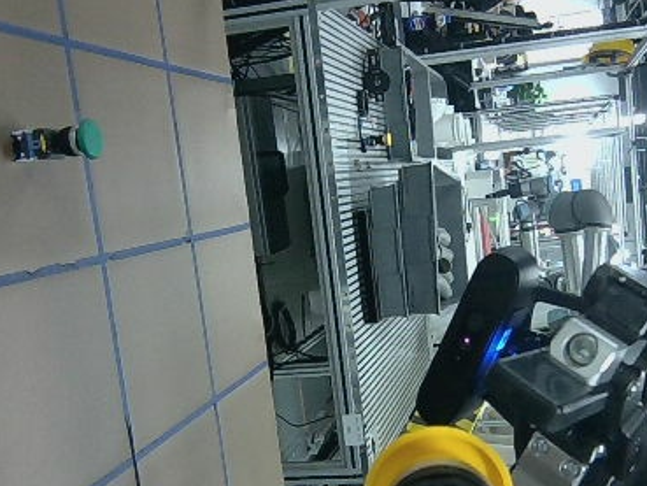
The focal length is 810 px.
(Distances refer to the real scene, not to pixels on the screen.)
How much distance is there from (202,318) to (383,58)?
1592mm

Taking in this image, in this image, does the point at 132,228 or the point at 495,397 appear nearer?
the point at 495,397

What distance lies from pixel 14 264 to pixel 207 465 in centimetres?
47.4

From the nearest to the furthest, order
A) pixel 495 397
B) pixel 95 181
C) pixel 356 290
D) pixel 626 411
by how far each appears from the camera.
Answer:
pixel 495 397, pixel 626 411, pixel 95 181, pixel 356 290

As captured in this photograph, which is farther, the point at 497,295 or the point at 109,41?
the point at 109,41

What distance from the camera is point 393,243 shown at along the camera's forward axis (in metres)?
2.233

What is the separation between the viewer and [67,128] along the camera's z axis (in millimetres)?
823

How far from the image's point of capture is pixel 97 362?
0.924 meters

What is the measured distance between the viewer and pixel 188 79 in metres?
1.227

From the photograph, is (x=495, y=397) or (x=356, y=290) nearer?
(x=495, y=397)

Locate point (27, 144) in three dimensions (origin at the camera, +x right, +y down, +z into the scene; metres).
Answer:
(-0.286, -0.094, 0.824)

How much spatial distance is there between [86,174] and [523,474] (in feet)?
2.574

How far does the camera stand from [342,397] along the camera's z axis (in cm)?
205.0

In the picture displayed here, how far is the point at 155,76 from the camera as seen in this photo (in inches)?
44.25

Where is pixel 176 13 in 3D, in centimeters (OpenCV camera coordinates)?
(-20.9, -32.8, 121.1)

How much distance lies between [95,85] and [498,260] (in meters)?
0.742

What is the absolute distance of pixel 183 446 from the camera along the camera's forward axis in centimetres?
109.2

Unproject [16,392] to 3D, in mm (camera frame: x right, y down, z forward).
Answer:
(-289, 142, 790)

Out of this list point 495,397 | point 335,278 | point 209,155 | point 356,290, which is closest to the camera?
point 495,397

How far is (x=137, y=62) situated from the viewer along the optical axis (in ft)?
3.561

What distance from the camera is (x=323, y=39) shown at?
80.60 inches

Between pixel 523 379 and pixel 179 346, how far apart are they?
3.108 ft

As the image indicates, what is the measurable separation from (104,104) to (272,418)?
2.137 feet
